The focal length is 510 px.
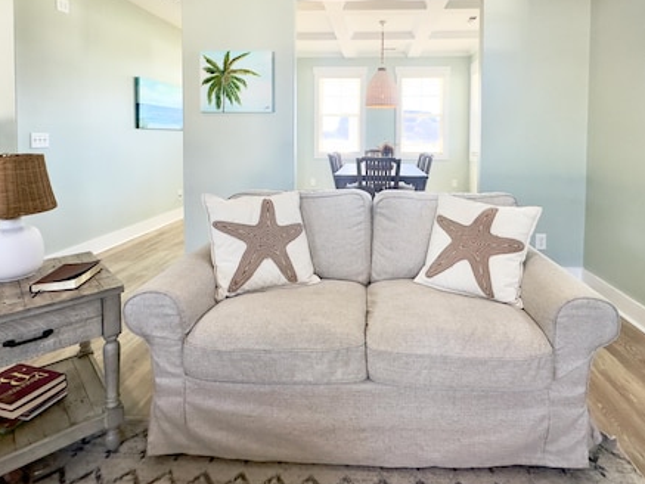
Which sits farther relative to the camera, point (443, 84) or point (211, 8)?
point (443, 84)

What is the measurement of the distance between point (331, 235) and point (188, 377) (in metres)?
0.90

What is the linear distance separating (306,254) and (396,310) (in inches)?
20.8

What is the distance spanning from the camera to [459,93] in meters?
8.16

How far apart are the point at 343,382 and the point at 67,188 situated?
13.1 feet

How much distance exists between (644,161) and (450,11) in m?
3.21

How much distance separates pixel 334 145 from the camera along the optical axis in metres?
8.52

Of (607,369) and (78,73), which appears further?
(78,73)

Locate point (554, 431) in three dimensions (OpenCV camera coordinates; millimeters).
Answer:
(748, 611, 1628)

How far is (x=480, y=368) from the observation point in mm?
1592

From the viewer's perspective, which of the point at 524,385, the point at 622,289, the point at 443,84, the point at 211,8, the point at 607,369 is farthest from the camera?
the point at 443,84

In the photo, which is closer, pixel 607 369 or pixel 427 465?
pixel 427 465

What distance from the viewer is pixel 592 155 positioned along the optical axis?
11.6 feet

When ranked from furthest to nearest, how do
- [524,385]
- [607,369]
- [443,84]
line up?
1. [443,84]
2. [607,369]
3. [524,385]

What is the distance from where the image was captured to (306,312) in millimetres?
1803

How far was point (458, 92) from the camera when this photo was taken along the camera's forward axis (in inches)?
321

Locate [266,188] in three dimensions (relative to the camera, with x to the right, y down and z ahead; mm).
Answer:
(-433, -423, 4008)

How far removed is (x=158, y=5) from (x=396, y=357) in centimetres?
553

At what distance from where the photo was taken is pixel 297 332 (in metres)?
1.69

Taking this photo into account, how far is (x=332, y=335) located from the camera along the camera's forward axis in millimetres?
1680

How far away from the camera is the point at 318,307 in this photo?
1852mm

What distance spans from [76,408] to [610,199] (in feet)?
10.6

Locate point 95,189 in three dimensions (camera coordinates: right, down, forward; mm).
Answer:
(-2253, -525, 5197)
